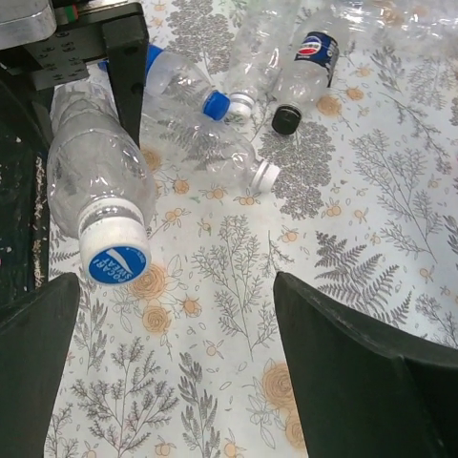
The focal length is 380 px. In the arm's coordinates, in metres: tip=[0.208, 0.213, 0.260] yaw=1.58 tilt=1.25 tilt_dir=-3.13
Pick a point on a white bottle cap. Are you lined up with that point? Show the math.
White bottle cap: at (114, 245)
Spot straight below the gripper: (188, 342)
Error right in the picture ≈ -0.024 m
Error up in the picture ≈ 0.013 m
Picture right, in the arm's axes = (cos(yaw), sin(yaw)) = (cos(1.58), sin(1.58)) = (-0.009, 1.000)
Picture up, in the arm's axes = (-sin(yaw), cos(yaw)) = (-1.000, -0.009)
Move = error right × picture right + error up × picture up = -0.024 × (-0.009, 1.000) + 0.013 × (-1.000, -0.009) = (-0.013, -0.024) m
Goal = tip + move = (0.208, 0.213) + (-0.013, -0.024) = (0.195, 0.189) m
Distance to move = √((-0.013)² + (-0.024)²) = 0.027 m
Lined up (within 0.02 m)? 0.027 ≥ 0.02, so no
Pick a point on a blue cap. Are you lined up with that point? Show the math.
Blue cap: at (216, 105)
Spot straight below the gripper: (188, 342)
Error right in the picture ≈ 0.034 m
Error up in the picture ≈ 0.253 m
Picture right, in the arm's axes = (cos(yaw), sin(yaw)) = (cos(1.58), sin(1.58)) = (-0.009, 1.000)
Picture up, in the arm's axes = (-sin(yaw), cos(yaw)) = (-1.000, -0.009)
Move = error right × picture right + error up × picture up = 0.034 × (-0.009, 1.000) + 0.253 × (-1.000, -0.009) = (-0.253, 0.032) m
Goal = tip + move = (0.208, 0.213) + (-0.253, 0.032) = (-0.045, 0.245) m
Distance to move = √((-0.253)² + 0.032²) = 0.255 m
Lined up (within 0.02 m)? 0.255 ≥ 0.02, so no
